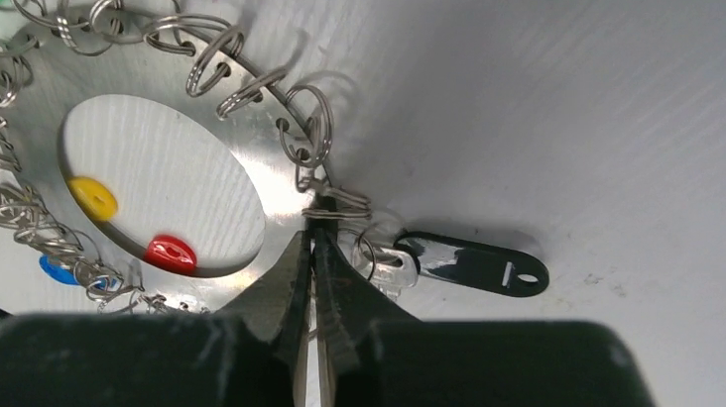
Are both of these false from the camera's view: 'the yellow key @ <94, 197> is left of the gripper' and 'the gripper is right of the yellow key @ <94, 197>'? no
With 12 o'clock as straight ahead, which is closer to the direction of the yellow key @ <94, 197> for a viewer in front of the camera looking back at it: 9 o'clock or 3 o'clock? 3 o'clock
